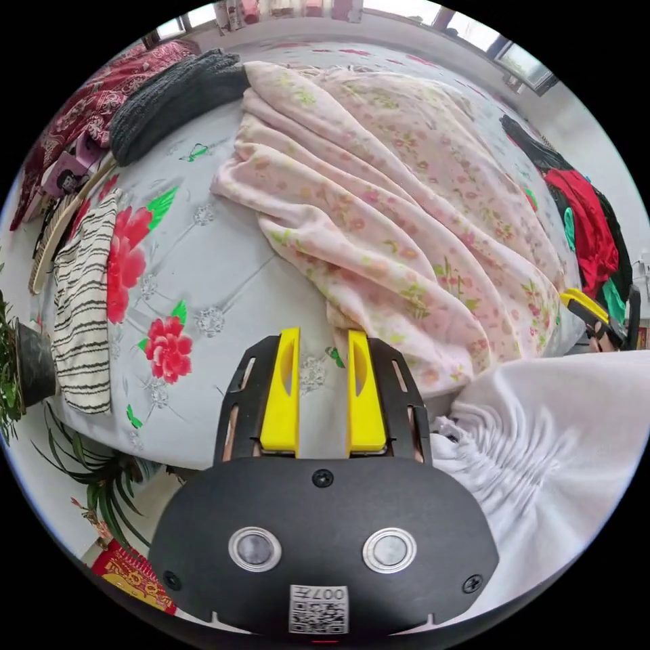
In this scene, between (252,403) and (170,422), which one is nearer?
(252,403)

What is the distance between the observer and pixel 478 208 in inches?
7.21

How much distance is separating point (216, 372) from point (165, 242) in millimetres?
169

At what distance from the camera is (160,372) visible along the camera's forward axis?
16.1 cm

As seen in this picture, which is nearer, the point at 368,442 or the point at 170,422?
the point at 368,442

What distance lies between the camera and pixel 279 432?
64mm

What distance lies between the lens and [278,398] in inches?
3.01

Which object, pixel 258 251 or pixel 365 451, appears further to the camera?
pixel 258 251

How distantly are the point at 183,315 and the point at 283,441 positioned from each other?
0.18 meters

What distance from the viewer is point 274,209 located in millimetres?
164

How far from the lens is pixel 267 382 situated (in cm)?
8.2

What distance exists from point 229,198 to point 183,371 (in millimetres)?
195

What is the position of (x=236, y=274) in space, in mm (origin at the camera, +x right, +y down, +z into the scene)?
(-88, -55, 171)

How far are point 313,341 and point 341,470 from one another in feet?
0.42

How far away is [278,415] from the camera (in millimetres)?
70

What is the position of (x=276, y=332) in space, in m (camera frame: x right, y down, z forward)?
(-0.046, 0.001, 0.171)

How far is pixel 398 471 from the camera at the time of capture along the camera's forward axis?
0.05 meters

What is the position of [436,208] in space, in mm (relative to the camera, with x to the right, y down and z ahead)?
(134, -148, 181)

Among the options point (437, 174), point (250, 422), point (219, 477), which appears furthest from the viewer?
point (437, 174)

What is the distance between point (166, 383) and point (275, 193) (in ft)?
0.78

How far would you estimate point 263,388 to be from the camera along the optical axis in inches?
3.11

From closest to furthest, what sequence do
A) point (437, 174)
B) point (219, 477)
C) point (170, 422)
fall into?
point (219, 477) < point (170, 422) < point (437, 174)

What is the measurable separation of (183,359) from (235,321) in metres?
0.07
